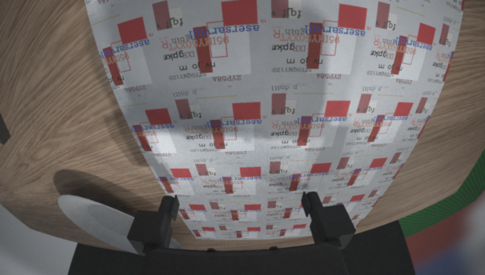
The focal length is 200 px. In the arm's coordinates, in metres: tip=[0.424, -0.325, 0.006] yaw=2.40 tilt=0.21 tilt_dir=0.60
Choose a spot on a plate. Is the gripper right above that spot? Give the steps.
Plate: pixel (102, 220)
Spot straight below the gripper: (240, 191)
Error right in the image ≈ -0.193 m
Error up in the image ≈ -0.096 m
Image right, in the arm's axes = (cos(yaw), sin(yaw)) = (cos(2.40), sin(2.40)) = (-0.737, 0.675)
Image up, in the arm's axes = (-sin(yaw), cos(yaw)) = (-0.675, -0.737)
Move = error right × image right + error up × image up = -0.193 × (-0.737, 0.675) + (-0.096) × (-0.675, -0.737) = (0.207, -0.060) m
Target = tip + move = (0.424, -0.325) + (0.207, -0.060) = (0.631, -0.385) m
Length of the move = √(0.207² + (-0.060)²) = 0.216 m
Lined up (within 0.02 m)? 0.216 ≥ 0.02, so no
